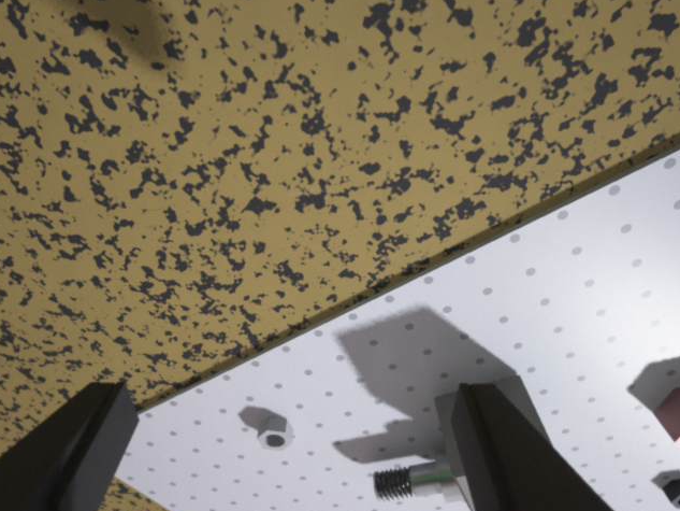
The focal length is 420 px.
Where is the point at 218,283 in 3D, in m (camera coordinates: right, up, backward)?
(-0.051, -0.012, -0.176)

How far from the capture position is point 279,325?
18.8 centimetres

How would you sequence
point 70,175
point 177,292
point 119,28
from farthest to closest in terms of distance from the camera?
1. point 177,292
2. point 70,175
3. point 119,28

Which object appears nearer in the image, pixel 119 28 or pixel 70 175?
pixel 119 28

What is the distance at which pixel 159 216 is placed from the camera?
0.160m

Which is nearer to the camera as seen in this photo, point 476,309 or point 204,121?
point 204,121

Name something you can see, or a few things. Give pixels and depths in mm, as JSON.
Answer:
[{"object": "nut", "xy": [275, 428], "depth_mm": 211}, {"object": "bolt", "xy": [418, 481], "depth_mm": 218}]

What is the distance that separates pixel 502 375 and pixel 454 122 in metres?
0.123

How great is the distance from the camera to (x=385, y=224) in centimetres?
16.1

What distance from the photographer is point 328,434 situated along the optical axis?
0.735 ft

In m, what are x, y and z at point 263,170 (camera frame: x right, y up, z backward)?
(-0.027, 0.030, -0.150)

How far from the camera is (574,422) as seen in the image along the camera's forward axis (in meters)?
0.218

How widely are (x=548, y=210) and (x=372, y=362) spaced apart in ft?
0.323

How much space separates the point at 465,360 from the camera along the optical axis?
195 millimetres

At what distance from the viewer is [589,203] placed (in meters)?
0.154

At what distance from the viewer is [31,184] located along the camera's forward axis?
15.3cm

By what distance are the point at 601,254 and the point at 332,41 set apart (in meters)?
0.127

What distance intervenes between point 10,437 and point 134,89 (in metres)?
0.220
